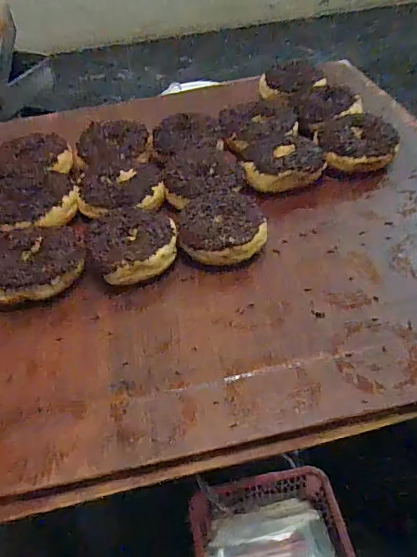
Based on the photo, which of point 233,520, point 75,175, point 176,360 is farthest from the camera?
point 233,520

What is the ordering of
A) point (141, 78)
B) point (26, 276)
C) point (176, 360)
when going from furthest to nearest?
point (141, 78)
point (26, 276)
point (176, 360)

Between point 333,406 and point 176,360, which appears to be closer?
point 333,406

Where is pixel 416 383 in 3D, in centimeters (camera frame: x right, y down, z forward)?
(16.1, 8.2, 35.5)

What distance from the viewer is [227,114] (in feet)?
2.00

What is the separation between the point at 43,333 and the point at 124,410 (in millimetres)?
114

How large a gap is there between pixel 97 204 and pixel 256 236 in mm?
177

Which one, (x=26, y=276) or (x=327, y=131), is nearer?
(x=26, y=276)

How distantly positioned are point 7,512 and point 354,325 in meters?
0.31

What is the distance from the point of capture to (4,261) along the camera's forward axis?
1.425 feet

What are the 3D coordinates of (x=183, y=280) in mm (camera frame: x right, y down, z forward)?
(-25, 3, 444)

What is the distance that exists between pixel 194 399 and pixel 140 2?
2211mm

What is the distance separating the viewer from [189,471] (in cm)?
33.4

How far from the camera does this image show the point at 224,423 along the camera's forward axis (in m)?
0.34

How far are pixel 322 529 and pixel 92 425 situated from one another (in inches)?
16.94

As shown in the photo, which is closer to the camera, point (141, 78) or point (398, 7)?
point (141, 78)

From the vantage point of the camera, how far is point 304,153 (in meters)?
0.51

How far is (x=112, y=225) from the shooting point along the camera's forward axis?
0.46m

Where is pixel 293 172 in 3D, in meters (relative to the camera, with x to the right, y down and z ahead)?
(0.093, -0.116, 0.507)

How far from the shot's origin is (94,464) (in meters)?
0.33

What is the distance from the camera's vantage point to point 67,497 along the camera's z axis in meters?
0.32

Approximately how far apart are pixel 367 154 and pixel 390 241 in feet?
0.39

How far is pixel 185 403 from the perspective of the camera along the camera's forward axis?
0.35m
